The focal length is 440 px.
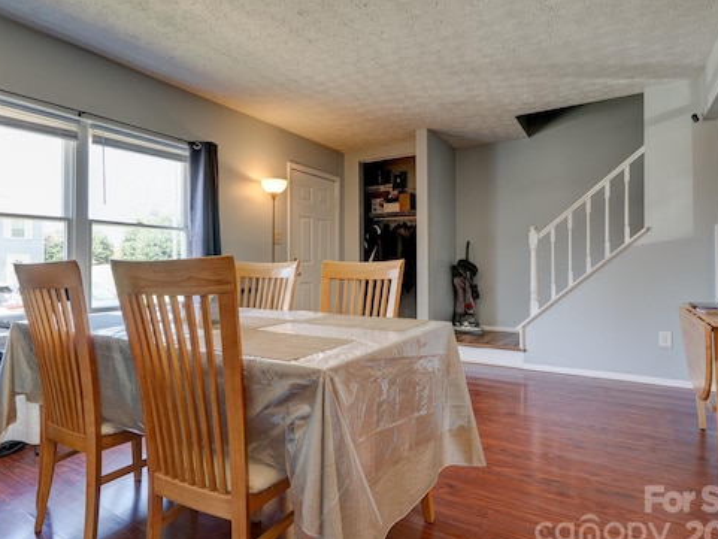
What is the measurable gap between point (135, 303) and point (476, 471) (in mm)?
1831

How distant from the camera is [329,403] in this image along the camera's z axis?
3.51 feet

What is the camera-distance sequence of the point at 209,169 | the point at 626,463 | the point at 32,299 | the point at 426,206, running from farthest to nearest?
the point at 426,206
the point at 209,169
the point at 626,463
the point at 32,299

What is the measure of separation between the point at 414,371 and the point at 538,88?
3.25 meters

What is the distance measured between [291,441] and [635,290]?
12.3ft

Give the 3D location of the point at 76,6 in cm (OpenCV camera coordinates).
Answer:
(-160, -149, 232)

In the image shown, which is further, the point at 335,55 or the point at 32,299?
the point at 335,55

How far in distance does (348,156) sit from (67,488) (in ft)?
15.6

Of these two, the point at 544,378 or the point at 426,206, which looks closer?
the point at 544,378

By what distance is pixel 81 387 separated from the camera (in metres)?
1.45

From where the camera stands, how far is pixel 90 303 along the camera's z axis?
9.80ft

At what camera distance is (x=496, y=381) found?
3.89 metres

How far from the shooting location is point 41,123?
262cm

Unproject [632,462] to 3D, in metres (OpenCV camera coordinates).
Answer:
(1.36, 0.96, 2.39)

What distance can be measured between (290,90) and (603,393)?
3.45 metres

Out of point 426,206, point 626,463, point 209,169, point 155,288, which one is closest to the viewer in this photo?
point 155,288

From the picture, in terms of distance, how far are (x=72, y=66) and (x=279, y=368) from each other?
2.86 m

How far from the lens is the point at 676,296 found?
3.82 meters

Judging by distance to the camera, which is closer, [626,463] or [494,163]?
[626,463]

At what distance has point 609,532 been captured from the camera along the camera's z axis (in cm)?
178

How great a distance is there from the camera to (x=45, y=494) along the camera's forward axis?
1618 mm

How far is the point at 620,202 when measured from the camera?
195 inches

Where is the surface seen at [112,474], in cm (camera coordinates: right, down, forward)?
(-92, 76, 160)
